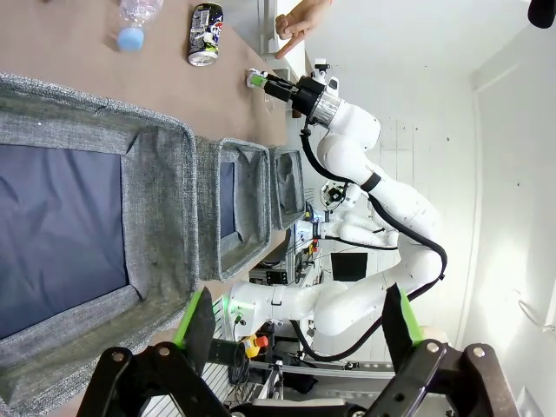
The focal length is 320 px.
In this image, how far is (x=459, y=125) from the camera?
3157mm

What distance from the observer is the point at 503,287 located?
8.305 ft

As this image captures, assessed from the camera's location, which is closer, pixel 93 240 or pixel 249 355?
pixel 93 240

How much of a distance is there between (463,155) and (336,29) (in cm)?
202.1

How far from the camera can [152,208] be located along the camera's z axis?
14.87 inches

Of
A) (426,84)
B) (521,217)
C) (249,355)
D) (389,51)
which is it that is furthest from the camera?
(426,84)

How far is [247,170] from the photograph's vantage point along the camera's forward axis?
0.699 meters

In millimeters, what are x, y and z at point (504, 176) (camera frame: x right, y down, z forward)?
(2258, -374, 2627)

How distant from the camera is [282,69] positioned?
1.315m

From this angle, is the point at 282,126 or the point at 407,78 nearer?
the point at 282,126

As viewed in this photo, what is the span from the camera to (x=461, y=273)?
3.398m

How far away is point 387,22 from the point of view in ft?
7.309

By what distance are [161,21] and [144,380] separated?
0.475 meters

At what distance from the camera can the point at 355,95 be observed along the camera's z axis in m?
3.421

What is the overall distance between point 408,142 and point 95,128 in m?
3.557

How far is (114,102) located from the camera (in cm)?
21.9

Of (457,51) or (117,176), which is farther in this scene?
(457,51)

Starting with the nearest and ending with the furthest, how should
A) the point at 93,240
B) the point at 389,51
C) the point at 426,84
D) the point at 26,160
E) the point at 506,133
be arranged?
the point at 26,160
the point at 93,240
the point at 506,133
the point at 389,51
the point at 426,84

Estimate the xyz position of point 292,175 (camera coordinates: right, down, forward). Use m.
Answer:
(0.035, -0.122, 1.017)

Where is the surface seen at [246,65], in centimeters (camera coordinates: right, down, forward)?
(-9.0, -37.7, 74.1)

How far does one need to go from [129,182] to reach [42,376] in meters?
0.248

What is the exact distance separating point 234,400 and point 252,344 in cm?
24.3

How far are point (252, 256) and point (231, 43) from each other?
479 millimetres
